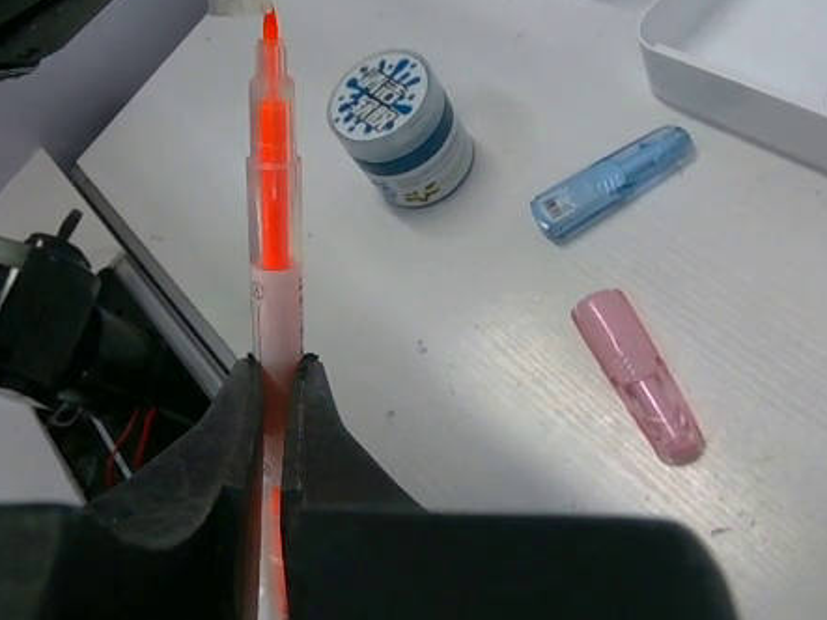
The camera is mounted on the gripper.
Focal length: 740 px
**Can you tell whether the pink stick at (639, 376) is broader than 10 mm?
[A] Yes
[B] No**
[A] Yes

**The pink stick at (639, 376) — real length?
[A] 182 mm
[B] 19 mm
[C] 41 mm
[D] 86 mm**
[D] 86 mm

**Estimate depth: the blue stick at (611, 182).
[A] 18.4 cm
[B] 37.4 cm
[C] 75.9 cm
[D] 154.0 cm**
[B] 37.4 cm

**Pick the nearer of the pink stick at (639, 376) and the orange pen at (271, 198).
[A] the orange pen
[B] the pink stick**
[A] the orange pen

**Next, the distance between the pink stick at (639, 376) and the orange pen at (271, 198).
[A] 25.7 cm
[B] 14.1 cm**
[A] 25.7 cm

